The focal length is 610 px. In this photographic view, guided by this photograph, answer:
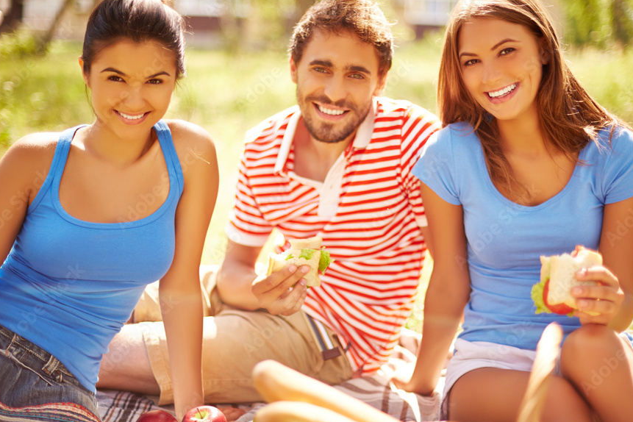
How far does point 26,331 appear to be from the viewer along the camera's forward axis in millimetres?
2459

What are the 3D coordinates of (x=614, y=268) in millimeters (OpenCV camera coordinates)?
(1245, 241, 2538)

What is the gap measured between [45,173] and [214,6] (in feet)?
103

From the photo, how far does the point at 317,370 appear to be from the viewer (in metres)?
3.34

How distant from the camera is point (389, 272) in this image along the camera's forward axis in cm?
331

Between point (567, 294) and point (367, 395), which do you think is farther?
point (367, 395)

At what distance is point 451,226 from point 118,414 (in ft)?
6.27

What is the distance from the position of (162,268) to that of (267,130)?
1172 mm

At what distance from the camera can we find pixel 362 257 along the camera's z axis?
3275 mm

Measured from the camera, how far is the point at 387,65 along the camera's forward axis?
3.35 m

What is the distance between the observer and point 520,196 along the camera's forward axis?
2.67 meters

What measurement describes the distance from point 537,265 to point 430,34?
67.4 ft

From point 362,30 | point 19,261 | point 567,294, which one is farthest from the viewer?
point 362,30

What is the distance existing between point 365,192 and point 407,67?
11.3m

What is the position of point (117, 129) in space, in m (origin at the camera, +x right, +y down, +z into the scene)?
(-0.82, -0.34, 2.54)

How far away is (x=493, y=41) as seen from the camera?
103 inches

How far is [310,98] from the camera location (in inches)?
127

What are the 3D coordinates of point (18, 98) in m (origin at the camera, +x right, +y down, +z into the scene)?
(-4.55, -1.71, 9.35)

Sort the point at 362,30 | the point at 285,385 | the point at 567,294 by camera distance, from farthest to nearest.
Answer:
the point at 362,30
the point at 567,294
the point at 285,385

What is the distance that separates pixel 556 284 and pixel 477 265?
0.60 m

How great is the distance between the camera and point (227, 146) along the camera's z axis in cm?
832

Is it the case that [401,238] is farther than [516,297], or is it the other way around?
[401,238]

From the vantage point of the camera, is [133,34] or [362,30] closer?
[133,34]
